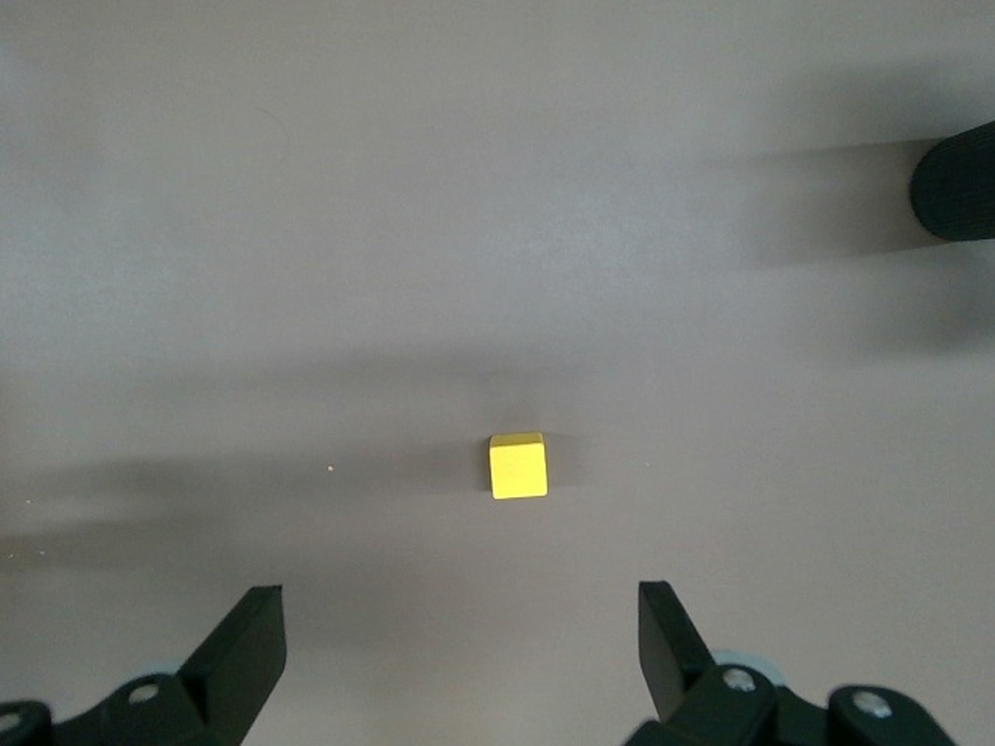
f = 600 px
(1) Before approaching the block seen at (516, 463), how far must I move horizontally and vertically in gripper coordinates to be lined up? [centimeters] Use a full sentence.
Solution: The sideways and vertical offset from the gripper's axis to the block seen at (516, 463) is 2.8 cm right and 6.4 cm down.
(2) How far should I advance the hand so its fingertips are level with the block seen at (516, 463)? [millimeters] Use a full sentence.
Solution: The axial distance from the jaws to the block seen at (516, 463) is 377 mm.
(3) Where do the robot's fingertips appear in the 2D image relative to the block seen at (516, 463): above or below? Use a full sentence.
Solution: In the 2D image, the robot's fingertips are below the block seen at (516, 463).
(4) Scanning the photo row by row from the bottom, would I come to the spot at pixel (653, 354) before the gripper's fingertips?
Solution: No.
